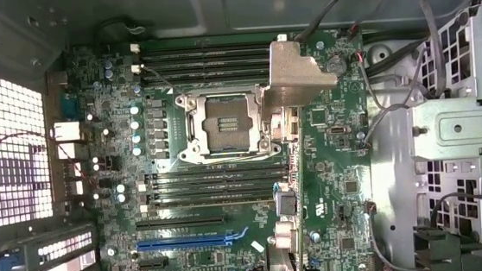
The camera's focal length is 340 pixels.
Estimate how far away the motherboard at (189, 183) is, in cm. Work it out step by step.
Physical span ≈ 28.4 cm
Endpoints: (91, 192), (368, 167)
Span in pixels = sqrt((368 - 91)^2 + (192 - 167)^2) = 278 px
Depth = focal length * physical span / span in pixels = 340 * 28.4 / 278 = 34.7 cm
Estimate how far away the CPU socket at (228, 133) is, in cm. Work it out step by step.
Physical span ≈ 7.2 cm
Endpoints: (225, 88), (230, 160)
Span in pixels = sqrt((230 - 225)^2 + (160 - 88)^2) = 72 px
Depth = focal length * physical span / span in pixels = 340 * 7.2 / 72 = 34.0 cm
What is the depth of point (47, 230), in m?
0.293
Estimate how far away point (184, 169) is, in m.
0.345
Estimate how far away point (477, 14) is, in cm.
27.3
